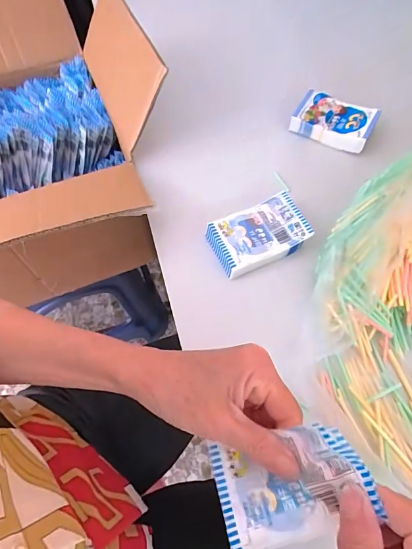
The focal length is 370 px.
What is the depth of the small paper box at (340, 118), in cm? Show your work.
Opposite edges: (295, 109), (371, 133)
Actual size ≈ 11.0 cm
Size in pixels = √((371 − 295)² + (133 − 109)²) = 80 px
Depth = focal length × actual size / size in pixels = 370 × 11.0 / 80 = 50.9 cm
